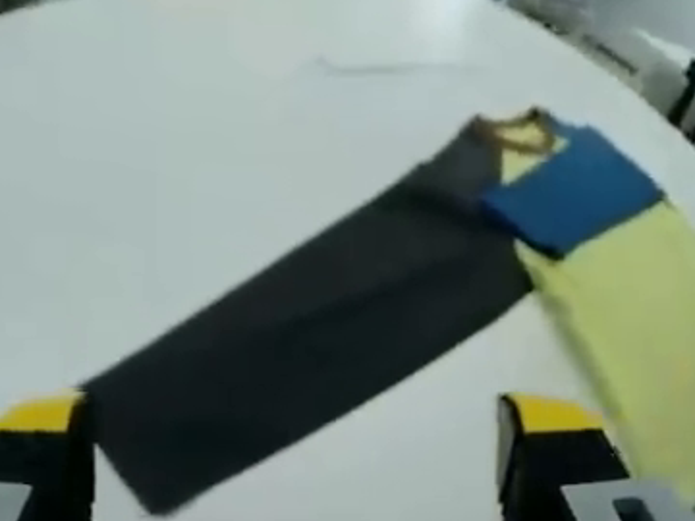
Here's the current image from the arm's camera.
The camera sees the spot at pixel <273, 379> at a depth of 0.225 m.
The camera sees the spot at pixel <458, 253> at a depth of 0.309 m.
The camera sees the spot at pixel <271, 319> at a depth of 0.249 m.
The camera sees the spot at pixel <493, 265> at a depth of 0.307 m.
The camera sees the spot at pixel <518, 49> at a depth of 0.691 m.
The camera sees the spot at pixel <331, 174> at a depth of 0.346 m.
